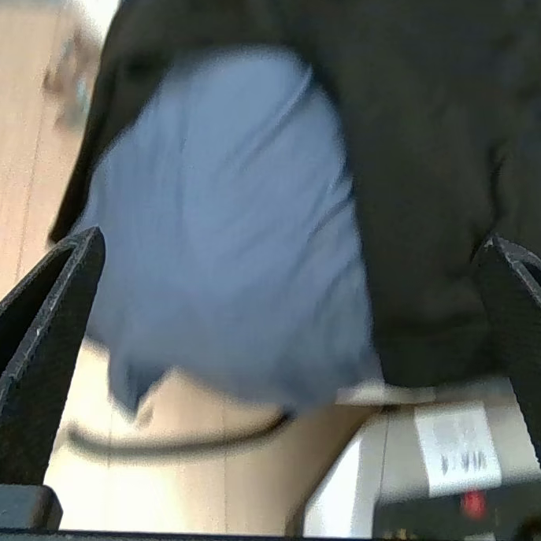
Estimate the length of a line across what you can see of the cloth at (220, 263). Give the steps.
Real span ≈ 30.1 cm
Opposite edges: (189, 55), (241, 399)
Apparent span = sqrt((241 - 189)^2 + (399 - 55)^2) = 348 px
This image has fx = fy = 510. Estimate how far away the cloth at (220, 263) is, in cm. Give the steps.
Distance = focal length * real span / apparent span = 510 * 30.1 / 348 = 44.1 cm
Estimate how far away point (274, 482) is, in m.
0.937
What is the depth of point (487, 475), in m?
0.634
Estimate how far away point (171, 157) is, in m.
0.390
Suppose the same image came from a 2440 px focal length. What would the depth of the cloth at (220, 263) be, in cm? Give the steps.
Distance = focal length * real span / apparent span = 2440 * 30.1 / 348 = 211.0 cm
